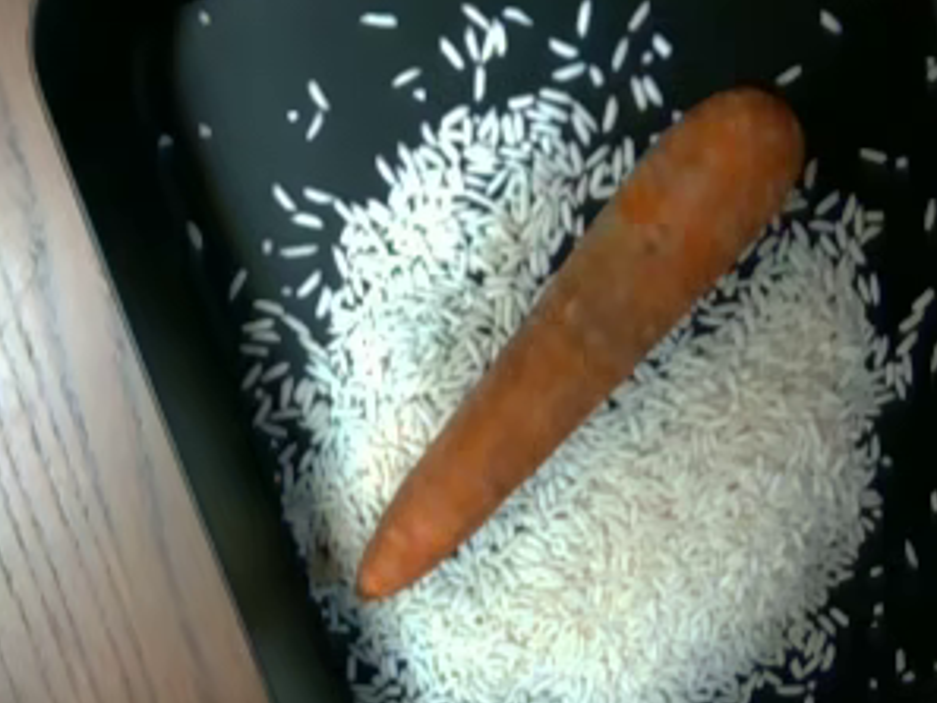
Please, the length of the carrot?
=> 5.0 inches
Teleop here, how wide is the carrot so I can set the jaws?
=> 0.9 inches
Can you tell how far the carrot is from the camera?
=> 7.6 inches
